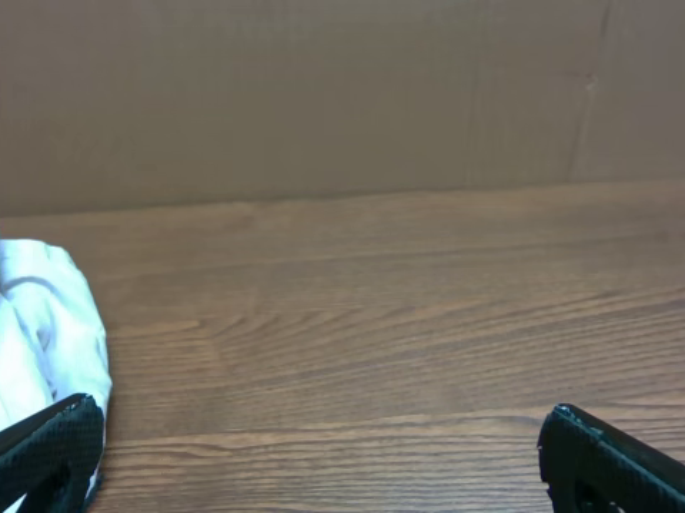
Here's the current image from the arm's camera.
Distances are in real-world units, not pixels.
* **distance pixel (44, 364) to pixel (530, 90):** 0.583 metres
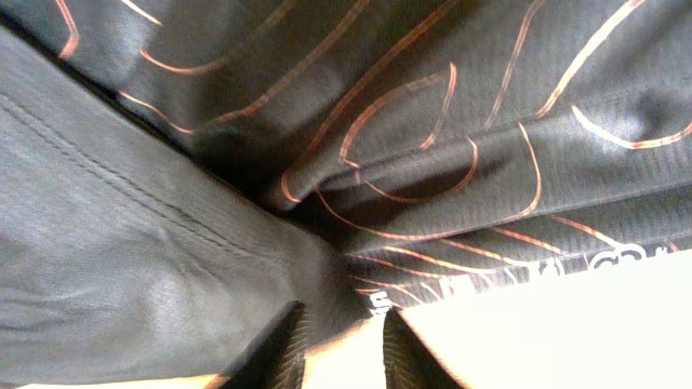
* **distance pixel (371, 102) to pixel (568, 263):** 0.101 metres
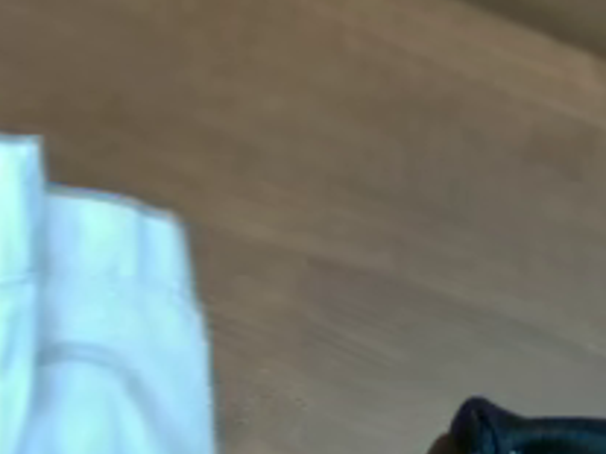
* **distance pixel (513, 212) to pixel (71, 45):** 0.220 metres
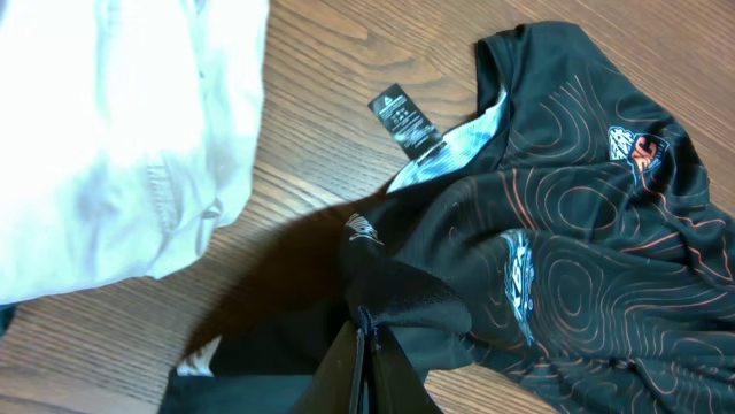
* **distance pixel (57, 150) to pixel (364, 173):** 0.171 metres
